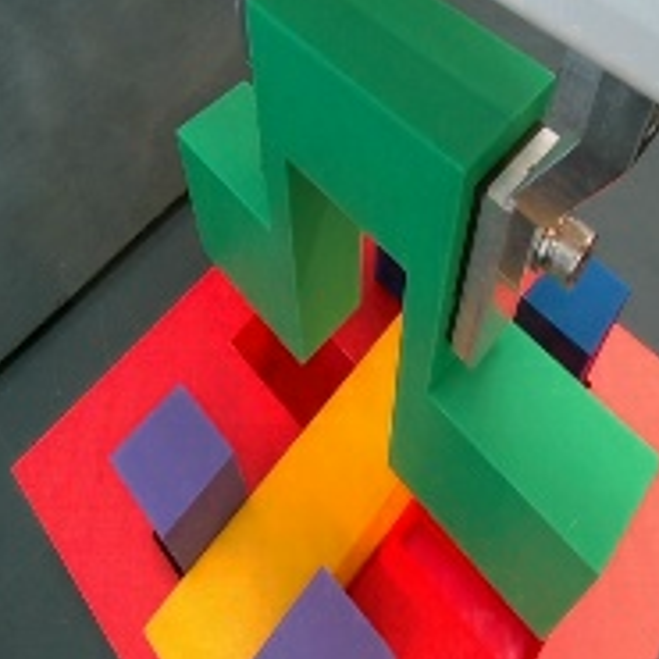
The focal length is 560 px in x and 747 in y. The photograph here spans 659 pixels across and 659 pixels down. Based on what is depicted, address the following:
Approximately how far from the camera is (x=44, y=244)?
334mm

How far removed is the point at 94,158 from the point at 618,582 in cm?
32.7

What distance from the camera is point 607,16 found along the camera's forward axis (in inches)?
2.51

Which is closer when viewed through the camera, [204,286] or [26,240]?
[204,286]

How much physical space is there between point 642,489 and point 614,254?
0.244 metres

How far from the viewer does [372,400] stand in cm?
21.8

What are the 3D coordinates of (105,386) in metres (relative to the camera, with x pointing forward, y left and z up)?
(0.259, 0.103, -0.020)

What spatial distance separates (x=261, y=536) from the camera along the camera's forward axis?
19.7cm

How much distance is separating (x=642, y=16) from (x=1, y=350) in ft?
1.147

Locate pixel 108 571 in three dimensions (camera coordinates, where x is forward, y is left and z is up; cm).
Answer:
(22.2, 8.8, -7.2)

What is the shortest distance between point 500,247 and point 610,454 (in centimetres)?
5.9

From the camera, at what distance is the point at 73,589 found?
273 mm

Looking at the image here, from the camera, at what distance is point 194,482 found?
0.582ft

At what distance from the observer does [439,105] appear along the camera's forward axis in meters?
0.111

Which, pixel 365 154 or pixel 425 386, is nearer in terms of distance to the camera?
pixel 365 154

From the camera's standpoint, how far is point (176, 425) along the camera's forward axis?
0.186m

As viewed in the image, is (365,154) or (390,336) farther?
(390,336)

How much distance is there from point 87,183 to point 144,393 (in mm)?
141

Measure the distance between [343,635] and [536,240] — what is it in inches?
3.87

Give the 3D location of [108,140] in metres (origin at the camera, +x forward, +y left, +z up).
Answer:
(0.350, 0.137, 0.088)

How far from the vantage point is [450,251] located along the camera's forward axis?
114 mm

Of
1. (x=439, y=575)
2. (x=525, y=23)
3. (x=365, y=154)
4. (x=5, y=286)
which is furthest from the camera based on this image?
(x=525, y=23)

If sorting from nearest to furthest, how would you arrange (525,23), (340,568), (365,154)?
(365,154)
(340,568)
(525,23)
